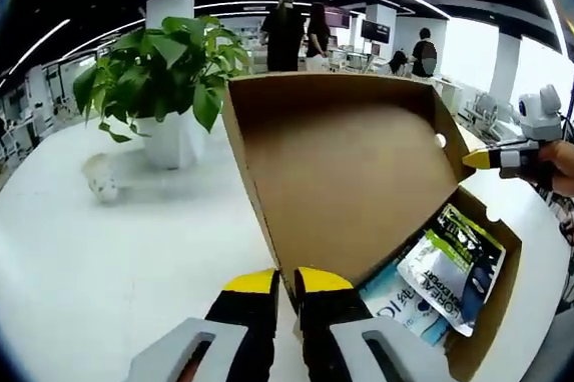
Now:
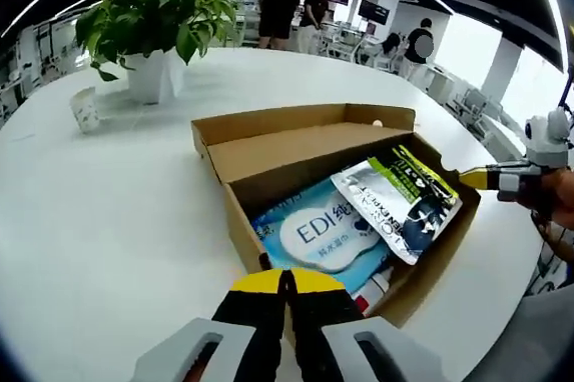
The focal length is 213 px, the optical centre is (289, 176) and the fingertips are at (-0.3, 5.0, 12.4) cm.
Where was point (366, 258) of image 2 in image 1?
[427, 334]
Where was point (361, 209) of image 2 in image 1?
[422, 290]
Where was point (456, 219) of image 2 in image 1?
[502, 274]
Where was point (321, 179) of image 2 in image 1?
[384, 266]
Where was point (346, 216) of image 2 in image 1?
[409, 300]
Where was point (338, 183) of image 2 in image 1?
[401, 268]
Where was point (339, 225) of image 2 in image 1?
[404, 310]
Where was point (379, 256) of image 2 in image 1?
[438, 331]
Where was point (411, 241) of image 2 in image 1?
[468, 313]
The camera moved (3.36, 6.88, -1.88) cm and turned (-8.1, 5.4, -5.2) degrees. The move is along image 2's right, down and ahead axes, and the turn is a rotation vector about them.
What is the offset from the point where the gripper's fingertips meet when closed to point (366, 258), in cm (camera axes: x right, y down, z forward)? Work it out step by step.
Same point in image 1: (427, 334)
Lens distortion: too large to triangulate
Estimated depth ≈ 17.6 cm
Right of the camera ≈ 7.1 cm
Down from the camera ≈ 7.5 cm
From the fingertips = (right, down, depth) - fingertips = (7.1, 7.5, 17.6) - (-0.3, 5.0, 12.4) = (7.4, 2.5, 5.2) cm
If I closed now, would that point be between the fingertips? no
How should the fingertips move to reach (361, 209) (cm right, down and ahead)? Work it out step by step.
Same point in image 1: (422, 290)
Lens distortion: too large to triangulate
Estimated depth ≈ 18.8 cm
Right of the camera ≈ 6.7 cm
Down from the camera ≈ 3.0 cm
From the fingertips = (right, down, depth) - fingertips = (6.7, 3.0, 18.8) - (-0.3, 5.0, 12.4) = (7.0, -2.0, 6.4) cm
If I closed now, would that point be between the fingertips? no
